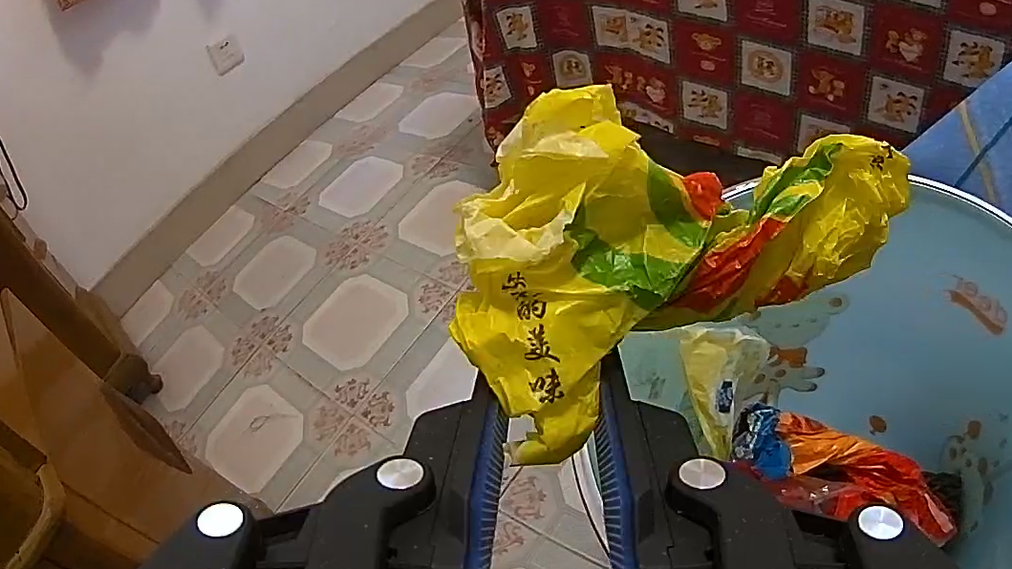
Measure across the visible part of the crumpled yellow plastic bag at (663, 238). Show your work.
Physical size ≈ 5.7 cm
Opposite edges: (569, 89), (717, 322)
Size in pixels = √((717 − 569)² + (322 − 89)²) = 276 px
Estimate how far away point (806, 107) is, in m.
0.796
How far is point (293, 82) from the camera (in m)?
1.558
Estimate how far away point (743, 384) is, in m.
0.269
